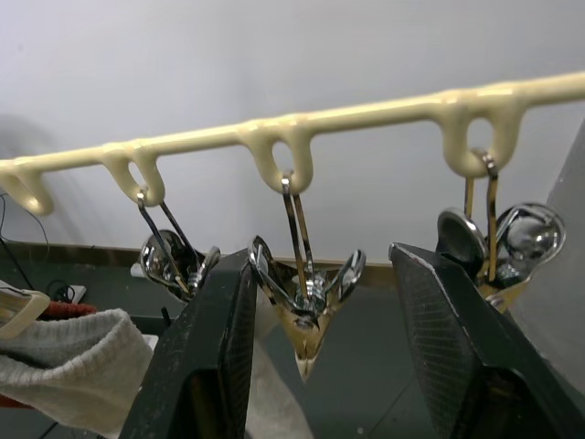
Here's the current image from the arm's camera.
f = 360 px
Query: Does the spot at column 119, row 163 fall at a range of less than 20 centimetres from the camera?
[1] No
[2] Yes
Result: [2]
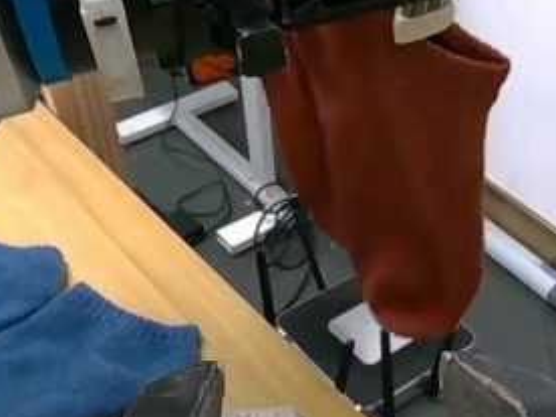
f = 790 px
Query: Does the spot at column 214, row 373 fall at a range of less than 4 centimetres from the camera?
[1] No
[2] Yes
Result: [1]
